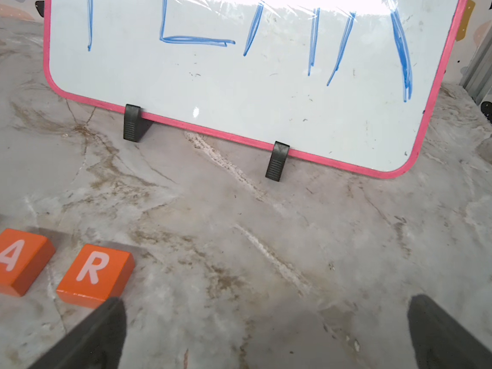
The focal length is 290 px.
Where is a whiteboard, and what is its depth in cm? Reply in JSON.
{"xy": [255, 14], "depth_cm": 24.1}
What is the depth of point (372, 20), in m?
0.229
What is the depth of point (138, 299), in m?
0.179
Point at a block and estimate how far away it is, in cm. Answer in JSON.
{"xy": [8, 267], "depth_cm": 17.0}
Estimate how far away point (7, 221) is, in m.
0.206
